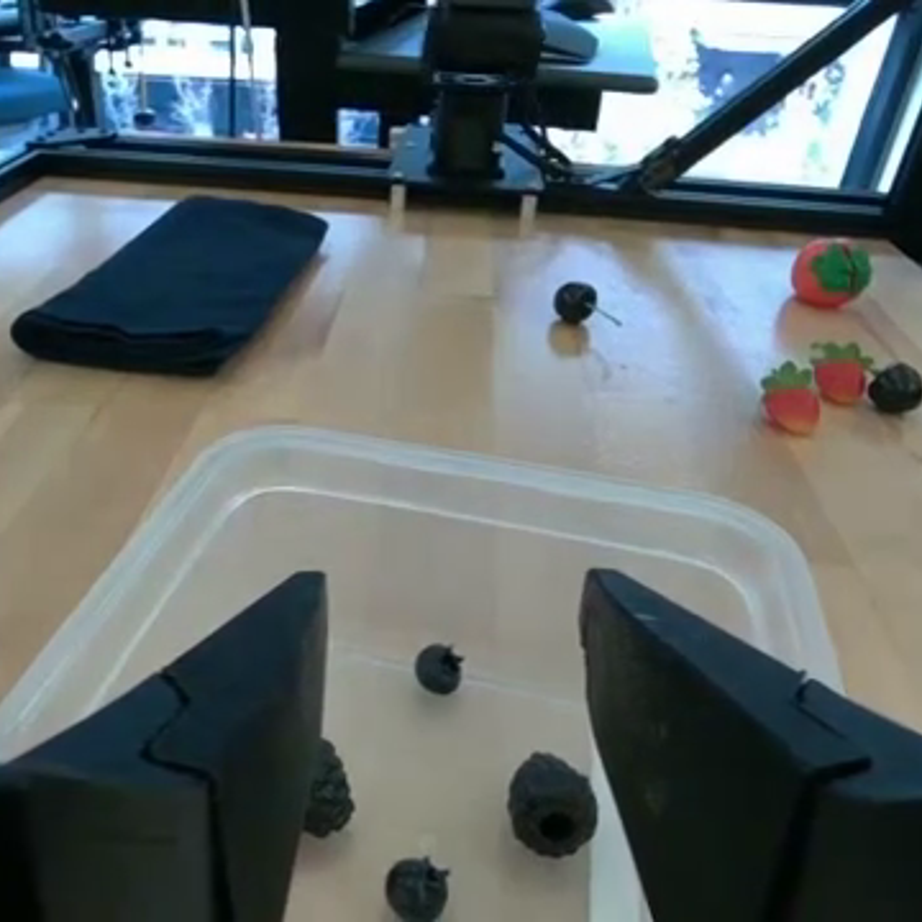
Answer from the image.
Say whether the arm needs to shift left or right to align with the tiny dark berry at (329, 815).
Left.
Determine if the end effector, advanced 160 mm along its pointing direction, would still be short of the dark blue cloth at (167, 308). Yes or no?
Yes.
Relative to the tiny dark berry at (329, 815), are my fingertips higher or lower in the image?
Higher.
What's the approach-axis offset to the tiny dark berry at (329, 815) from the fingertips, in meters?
Roughly 0.078 m.
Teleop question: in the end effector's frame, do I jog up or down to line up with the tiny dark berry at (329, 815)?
Down.
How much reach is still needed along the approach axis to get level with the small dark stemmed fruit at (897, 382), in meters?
Roughly 0.335 m.
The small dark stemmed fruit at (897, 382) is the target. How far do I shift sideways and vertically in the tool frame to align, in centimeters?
26.4 cm right, then 5.1 cm down.
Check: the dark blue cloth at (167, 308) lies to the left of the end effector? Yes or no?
Yes.
